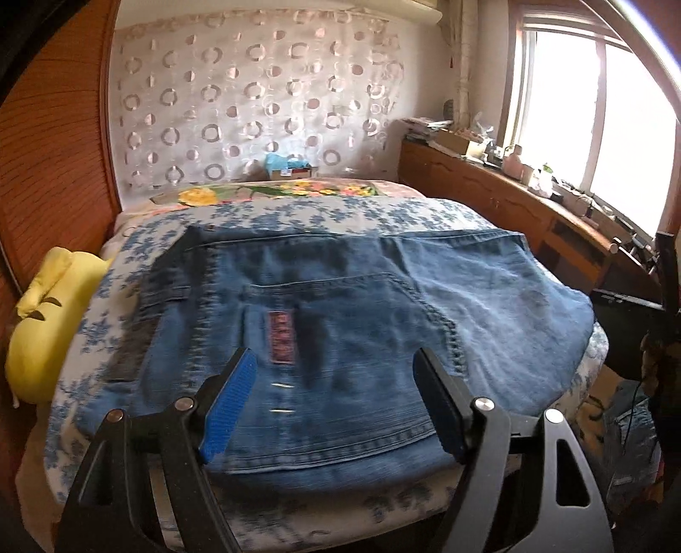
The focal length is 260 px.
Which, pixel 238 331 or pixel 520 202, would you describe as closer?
pixel 238 331

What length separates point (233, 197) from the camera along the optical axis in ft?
3.640

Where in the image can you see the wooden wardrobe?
[55, 149]

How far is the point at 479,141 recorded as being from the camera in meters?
1.518

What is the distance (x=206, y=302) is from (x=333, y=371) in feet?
0.393

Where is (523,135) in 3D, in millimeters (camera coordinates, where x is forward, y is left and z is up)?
(1388, -1452, 1173)

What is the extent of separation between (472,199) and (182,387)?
184.4 centimetres

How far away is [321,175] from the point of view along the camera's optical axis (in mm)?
2028

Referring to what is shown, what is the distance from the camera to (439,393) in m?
0.078

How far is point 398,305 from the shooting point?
22.9 cm

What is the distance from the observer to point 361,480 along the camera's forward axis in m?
0.113

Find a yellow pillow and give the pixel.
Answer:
(47, 323)

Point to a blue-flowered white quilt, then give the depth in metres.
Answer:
(298,213), 0.404 metres

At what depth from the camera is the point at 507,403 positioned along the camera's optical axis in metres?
0.166

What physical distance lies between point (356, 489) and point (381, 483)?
1.4cm

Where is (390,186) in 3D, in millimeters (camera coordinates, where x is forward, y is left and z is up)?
(1474, -340, 603)

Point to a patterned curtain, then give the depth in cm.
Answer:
(256, 98), 150.2 cm

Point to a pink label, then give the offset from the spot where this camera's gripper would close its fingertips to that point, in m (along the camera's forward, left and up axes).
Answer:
[281,338], offset (0.055, 0.037, -0.001)

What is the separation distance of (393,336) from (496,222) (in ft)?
5.182

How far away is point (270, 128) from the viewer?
169.2 centimetres

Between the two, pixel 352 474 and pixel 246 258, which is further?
pixel 246 258

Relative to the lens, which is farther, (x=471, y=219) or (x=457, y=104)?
(x=457, y=104)
